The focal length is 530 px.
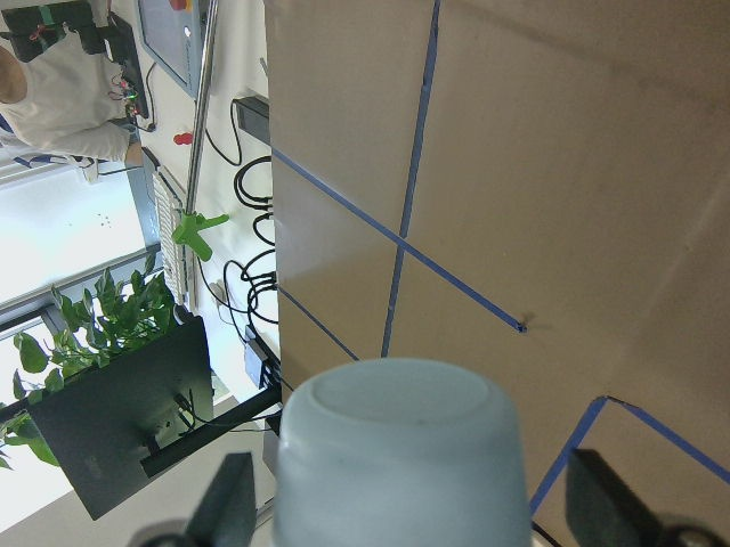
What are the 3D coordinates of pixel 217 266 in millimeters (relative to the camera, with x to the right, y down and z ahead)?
(-341, -17, 1207)

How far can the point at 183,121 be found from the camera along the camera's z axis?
1.017 metres

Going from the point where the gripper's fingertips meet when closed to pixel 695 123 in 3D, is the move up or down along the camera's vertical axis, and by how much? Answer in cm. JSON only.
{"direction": "up", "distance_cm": 14.5}

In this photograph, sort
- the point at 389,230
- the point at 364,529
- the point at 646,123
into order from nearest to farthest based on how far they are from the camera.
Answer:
the point at 364,529 → the point at 646,123 → the point at 389,230

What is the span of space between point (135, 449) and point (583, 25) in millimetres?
1089

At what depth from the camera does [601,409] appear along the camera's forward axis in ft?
1.475

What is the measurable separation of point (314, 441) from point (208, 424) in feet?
3.458

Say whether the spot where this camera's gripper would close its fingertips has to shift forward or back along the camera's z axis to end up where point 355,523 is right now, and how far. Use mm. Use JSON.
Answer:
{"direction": "back", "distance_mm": 19}

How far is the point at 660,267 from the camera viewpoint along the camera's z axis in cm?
36.0

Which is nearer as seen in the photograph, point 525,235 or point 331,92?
point 525,235

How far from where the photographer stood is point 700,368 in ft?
1.208

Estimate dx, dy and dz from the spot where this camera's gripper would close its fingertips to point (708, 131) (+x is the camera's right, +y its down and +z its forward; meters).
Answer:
(0.186, -0.140, 0.145)

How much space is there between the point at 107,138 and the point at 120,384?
0.852 metres

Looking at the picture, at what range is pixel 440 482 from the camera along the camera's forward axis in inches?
5.69

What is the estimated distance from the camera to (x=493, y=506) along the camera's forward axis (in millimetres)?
162

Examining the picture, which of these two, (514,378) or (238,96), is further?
(238,96)

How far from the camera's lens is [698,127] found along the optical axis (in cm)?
30.8

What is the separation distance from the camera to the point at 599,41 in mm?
330

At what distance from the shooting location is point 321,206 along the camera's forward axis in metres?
0.649

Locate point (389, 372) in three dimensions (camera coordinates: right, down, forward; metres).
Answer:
(0.007, 0.030, 0.160)

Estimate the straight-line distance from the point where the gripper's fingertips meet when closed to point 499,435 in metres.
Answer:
0.043

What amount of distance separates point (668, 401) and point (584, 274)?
11.4cm

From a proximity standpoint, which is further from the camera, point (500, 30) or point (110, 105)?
point (110, 105)

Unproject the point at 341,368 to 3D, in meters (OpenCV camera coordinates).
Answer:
(-0.008, 0.029, 0.163)

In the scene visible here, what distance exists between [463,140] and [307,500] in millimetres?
354

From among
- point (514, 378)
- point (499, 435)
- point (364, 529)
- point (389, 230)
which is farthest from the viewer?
point (389, 230)

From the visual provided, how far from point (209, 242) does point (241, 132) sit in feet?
1.277
